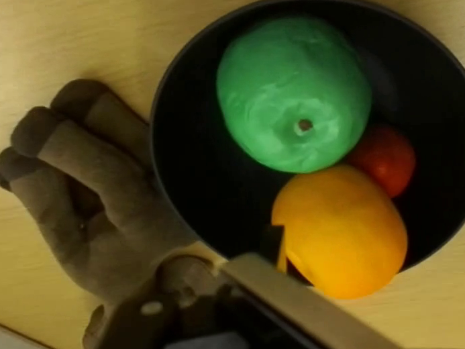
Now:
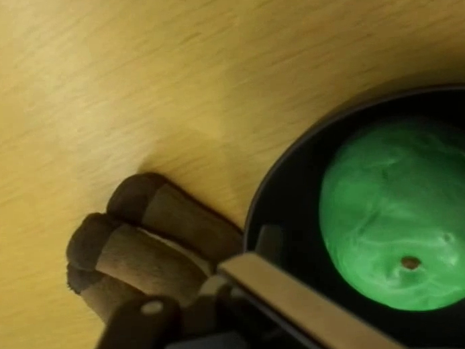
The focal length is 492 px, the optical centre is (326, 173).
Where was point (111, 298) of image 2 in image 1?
[42, 190]
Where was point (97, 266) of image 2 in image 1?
[40, 154]
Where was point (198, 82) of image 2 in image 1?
[156, 4]
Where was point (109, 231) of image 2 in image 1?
[55, 123]
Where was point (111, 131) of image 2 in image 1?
[61, 35]
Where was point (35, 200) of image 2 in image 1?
out of view
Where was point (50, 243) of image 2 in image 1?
out of view
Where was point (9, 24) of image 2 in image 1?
out of view
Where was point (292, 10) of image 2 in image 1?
out of view
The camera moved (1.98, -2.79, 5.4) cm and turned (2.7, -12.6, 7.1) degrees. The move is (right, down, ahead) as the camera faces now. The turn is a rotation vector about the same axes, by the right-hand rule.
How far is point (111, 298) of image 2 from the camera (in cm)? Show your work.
Same point in image 1: (42, 190)
Lens distortion: small
With the camera's turn undone = (42, 190) rotated by (-2.7, 12.6, -7.1) degrees = (176, 236)
Shift in x = 176 - 111 = 65 px
Pixels from centre = 176 - 326 = -150 px
Depth = (focal length * move right - pixels from centre * move ahead) / shift = (492 * 1.98 - (-150) * 5.4) / 65 = (974.16 - (-810)) / 65 = 1784.16 / 65 = 27.4 cm
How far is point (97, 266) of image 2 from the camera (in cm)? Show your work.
Same point in image 1: (40, 154)
Lens distortion: small
With the camera's turn undone = (40, 154) rotated by (-2.7, 12.6, -7.1) degrees = (171, 204)
Shift in x = 171 - 97 = 74 px
Pixels from centre = 171 - 326 = -155 px
Depth = (focal length * move right - pixels from centre * move ahead) / shift = (492 * 1.98 - (-155) * 5.4) / 74 = (974.16 - (-837)) / 74 = 1811.16 / 74 = 24.5 cm
